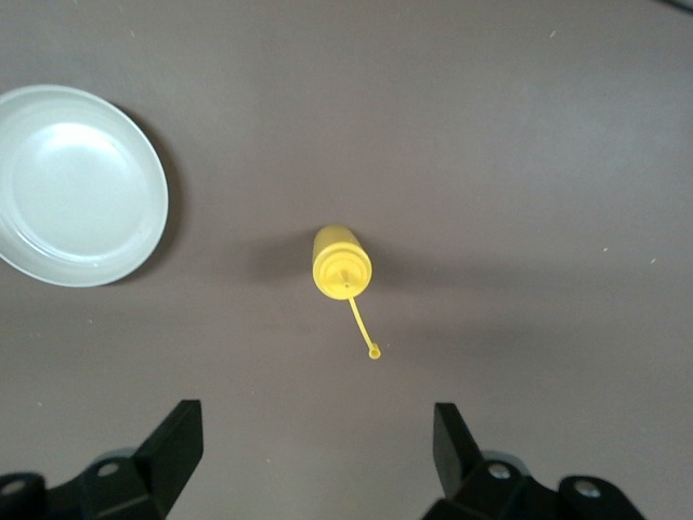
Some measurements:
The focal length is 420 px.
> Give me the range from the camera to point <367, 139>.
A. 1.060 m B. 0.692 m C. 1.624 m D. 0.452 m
D
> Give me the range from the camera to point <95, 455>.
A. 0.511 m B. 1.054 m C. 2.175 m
A
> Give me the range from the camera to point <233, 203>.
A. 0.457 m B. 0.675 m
A
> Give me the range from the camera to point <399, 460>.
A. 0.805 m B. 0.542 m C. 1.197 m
B
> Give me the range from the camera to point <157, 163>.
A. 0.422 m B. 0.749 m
A
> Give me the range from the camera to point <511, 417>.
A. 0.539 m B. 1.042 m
A
